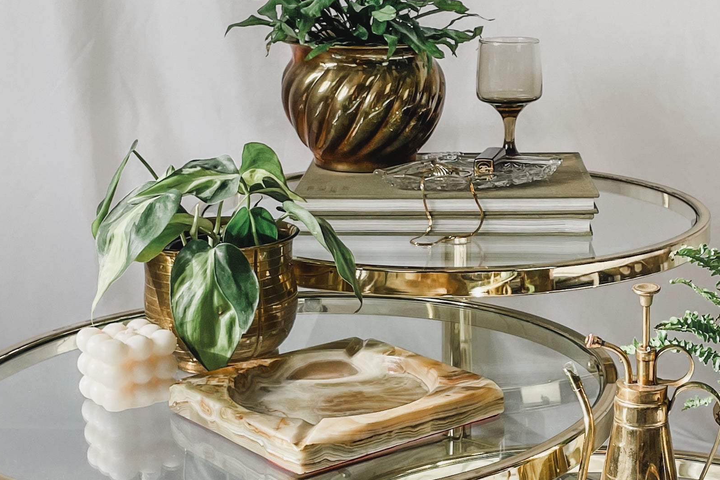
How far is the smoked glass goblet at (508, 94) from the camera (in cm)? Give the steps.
Edges: (508, 35), (508, 158)
Physical size ≈ 14.6 cm
Apparent size = 158 - 35 = 123 px
Focal length ≈ 1380 px
Depth = focal length * physical size / apparent size = 1380 * 14.6 / 123 = 163.8 cm
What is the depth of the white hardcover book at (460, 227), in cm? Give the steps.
Edges: (339, 234), (595, 216)
Physical size ≈ 28.5 cm
Apparent size = sqrt((595 - 339)^2 + (234 - 216)^2) = 257 px
Depth = focal length * physical size / apparent size = 1380 * 28.5 / 257 = 153.0 cm
